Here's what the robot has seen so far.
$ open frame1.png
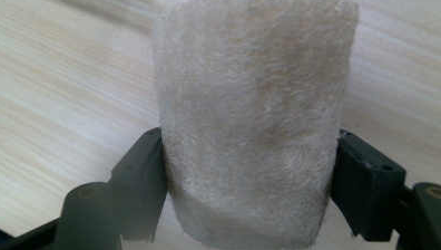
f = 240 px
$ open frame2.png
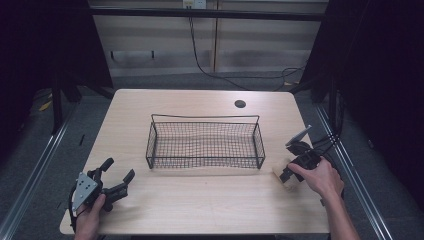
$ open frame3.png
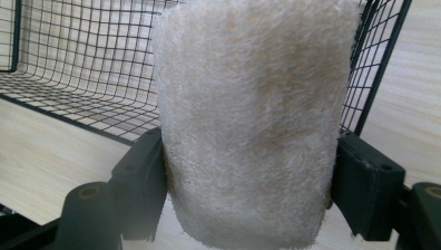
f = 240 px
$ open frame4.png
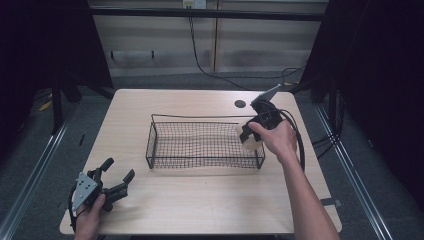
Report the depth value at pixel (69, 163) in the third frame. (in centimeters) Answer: Roughly 29.9 centimetres
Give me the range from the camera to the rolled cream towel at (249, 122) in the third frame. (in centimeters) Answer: Roughly 6.2 centimetres
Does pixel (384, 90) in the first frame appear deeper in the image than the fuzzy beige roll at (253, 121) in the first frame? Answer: Yes
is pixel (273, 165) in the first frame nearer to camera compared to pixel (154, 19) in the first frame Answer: Yes
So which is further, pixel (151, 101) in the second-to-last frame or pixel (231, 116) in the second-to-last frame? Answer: Pixel (151, 101) in the second-to-last frame
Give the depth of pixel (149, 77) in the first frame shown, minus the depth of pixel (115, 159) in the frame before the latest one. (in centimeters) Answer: -14.5 centimetres
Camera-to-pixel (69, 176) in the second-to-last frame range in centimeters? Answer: Roughly 30.1 centimetres
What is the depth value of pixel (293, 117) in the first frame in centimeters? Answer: Roughly 6.2 centimetres
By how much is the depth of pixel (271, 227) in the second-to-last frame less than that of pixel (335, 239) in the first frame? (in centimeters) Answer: 6.0 centimetres
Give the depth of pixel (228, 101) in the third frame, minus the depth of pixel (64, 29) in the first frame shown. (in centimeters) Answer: -7.4 centimetres
